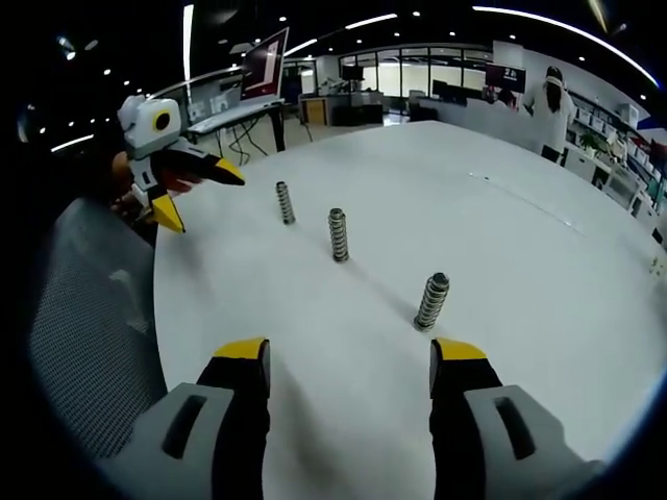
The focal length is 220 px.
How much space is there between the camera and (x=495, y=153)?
538 millimetres

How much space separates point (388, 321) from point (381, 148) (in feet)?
1.605

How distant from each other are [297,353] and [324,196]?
0.815 ft

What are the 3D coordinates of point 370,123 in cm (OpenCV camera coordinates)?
(66.5, -288.1, 456.8)

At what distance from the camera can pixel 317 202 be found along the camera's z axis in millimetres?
328

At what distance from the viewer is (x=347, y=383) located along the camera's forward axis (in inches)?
5.25

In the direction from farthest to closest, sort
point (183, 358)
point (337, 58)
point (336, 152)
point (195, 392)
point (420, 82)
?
point (337, 58) > point (420, 82) > point (336, 152) > point (183, 358) > point (195, 392)

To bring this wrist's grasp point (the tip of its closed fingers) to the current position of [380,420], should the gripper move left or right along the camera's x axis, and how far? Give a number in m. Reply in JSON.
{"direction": "right", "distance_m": 0.021}

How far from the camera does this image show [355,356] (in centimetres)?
14.9

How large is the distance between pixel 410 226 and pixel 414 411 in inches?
8.21

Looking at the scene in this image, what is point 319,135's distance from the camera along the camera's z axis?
3846mm

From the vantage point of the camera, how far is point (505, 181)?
0.371 meters

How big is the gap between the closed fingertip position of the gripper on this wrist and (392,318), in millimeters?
60

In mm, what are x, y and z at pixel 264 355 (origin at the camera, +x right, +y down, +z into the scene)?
(-35, 49, 86)

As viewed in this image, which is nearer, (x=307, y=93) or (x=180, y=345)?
(x=180, y=345)

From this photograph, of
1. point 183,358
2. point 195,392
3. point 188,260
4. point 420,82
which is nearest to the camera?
point 195,392

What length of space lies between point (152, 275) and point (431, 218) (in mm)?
408

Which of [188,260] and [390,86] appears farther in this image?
[390,86]

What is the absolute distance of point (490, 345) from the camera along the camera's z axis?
137 mm

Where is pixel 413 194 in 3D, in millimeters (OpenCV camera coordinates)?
(113, -83, 331)

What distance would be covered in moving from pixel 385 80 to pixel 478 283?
5.929 meters

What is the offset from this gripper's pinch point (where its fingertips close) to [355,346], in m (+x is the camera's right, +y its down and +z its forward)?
(0.007, 0.014, 0.031)

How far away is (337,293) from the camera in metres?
0.198

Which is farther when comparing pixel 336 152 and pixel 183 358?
pixel 336 152

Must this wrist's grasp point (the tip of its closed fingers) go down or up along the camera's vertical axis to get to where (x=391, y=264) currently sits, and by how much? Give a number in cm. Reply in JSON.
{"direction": "up", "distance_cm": 4.4}

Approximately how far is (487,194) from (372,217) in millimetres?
228

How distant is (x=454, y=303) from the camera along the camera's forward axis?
17.4 cm
